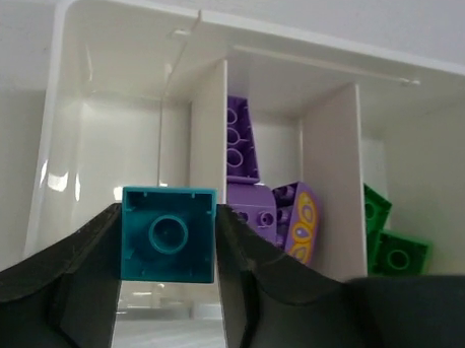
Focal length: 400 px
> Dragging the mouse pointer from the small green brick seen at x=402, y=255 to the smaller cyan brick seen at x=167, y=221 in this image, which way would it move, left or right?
left
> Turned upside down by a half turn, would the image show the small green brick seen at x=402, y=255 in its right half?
no
